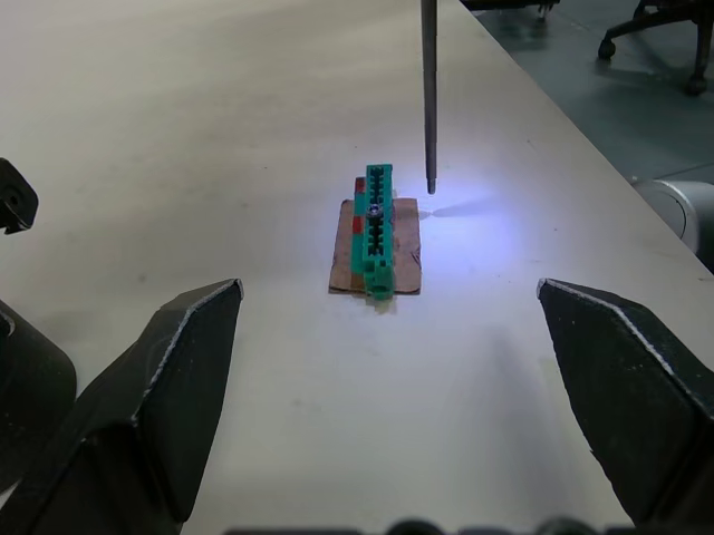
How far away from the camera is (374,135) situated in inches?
7.61

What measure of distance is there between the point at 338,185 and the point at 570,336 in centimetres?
10.9

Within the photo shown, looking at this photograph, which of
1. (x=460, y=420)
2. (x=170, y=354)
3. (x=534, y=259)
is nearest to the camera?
(x=170, y=354)

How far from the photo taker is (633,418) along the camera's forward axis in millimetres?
68

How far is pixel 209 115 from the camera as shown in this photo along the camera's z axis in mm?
225

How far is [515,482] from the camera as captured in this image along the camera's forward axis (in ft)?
0.32

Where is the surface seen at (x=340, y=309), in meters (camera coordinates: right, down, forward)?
(-0.005, 0.013, 0.135)

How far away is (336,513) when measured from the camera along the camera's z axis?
98 mm

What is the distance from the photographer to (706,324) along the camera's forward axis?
0.12m

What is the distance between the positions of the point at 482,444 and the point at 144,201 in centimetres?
15.9

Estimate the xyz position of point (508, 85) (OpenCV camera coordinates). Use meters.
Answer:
(0.072, -0.087, 0.209)

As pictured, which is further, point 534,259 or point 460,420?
point 534,259

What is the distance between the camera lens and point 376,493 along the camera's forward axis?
0.10m

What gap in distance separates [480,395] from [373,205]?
6.5 centimetres

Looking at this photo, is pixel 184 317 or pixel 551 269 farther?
pixel 551 269

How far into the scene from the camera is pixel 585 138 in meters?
0.17

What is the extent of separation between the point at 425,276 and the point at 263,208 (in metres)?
0.07

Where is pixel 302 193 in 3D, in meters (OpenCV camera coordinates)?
(-0.021, -0.029, 0.173)

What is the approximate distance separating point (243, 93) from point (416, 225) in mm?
141

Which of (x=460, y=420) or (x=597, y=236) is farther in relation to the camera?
(x=597, y=236)

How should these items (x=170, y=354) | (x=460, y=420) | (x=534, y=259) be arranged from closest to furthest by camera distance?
(x=170, y=354)
(x=460, y=420)
(x=534, y=259)

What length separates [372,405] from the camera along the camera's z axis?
0.373 feet
